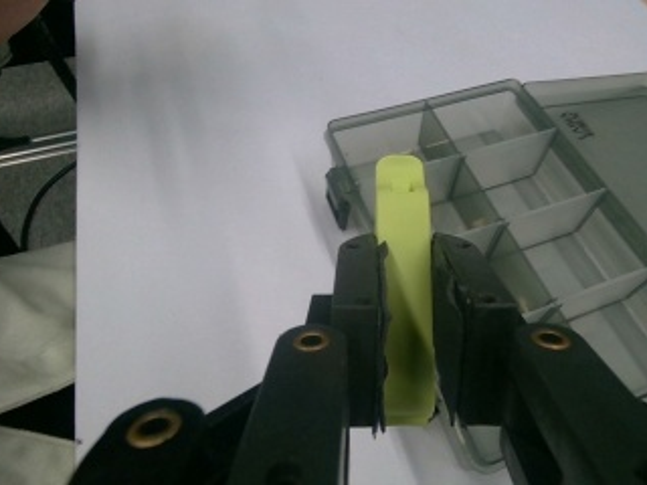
Is it the case that pixel <577, 374> is closer to the camera than the open organizer box at <583, 251>?
=> yes
Is it the case that pixel <166, 300> is closer to the camera than pixel <25, 168>?
=> yes
Is it the case that pixel <373, 403> is closer to the camera than pixel <100, 415>?
=> yes
Is it the case that pixel <49, 100> is closer to the camera than pixel <91, 395>?
=> no
Please estimate how far pixel <166, 300> lies from the open organizer box at <583, 251>. (in meters) Tell me briefly.
=> About 0.241 m, straight-line.
What's the 3D distance pixel <373, 403> to pixel <100, 415> in meters? Tell me briefly.
=> Somewhere around 0.192 m.
